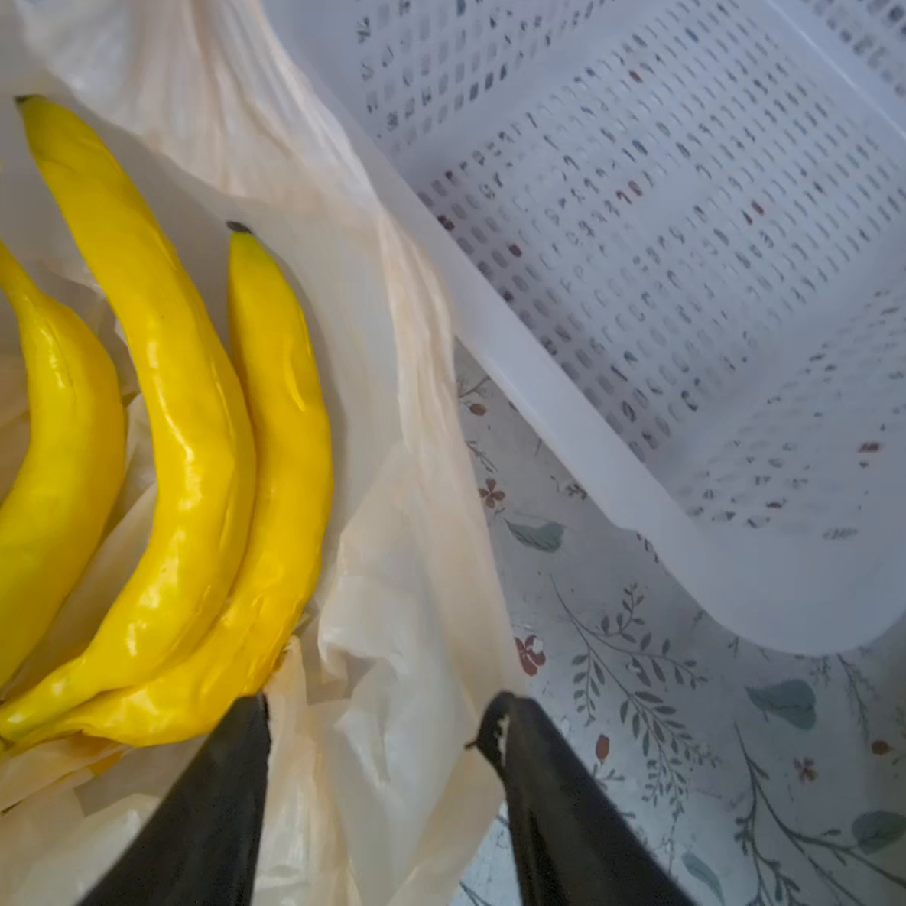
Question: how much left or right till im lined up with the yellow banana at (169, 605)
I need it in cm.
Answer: left by 7.3 centimetres

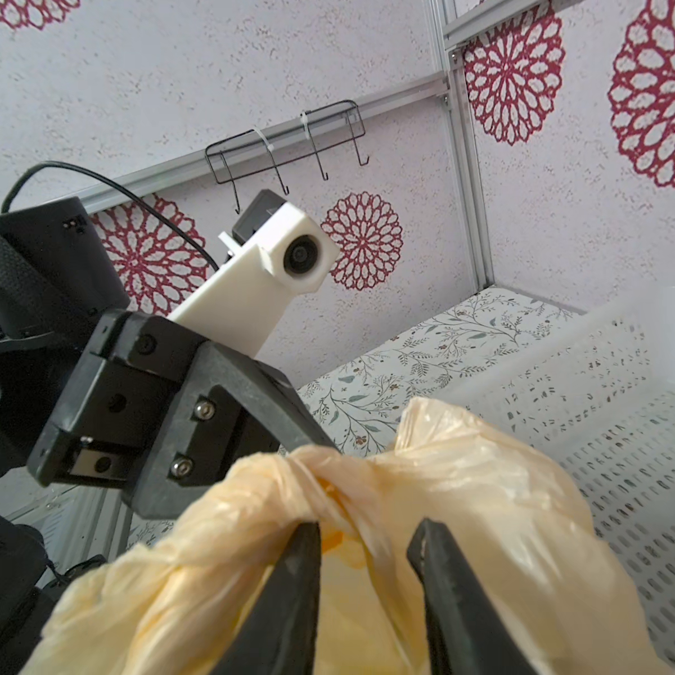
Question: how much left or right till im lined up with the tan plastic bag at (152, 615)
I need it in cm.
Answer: left by 4.6 centimetres

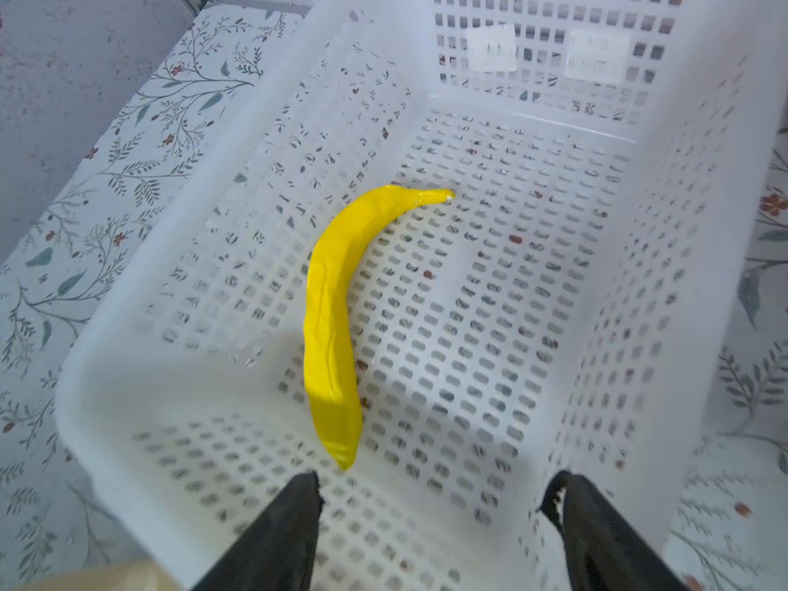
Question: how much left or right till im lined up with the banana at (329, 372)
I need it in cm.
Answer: left by 7.1 centimetres

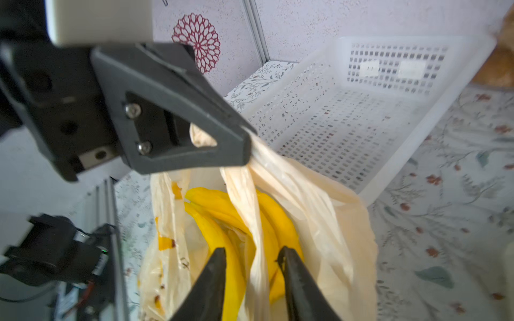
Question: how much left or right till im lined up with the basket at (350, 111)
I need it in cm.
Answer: right by 21.1 centimetres

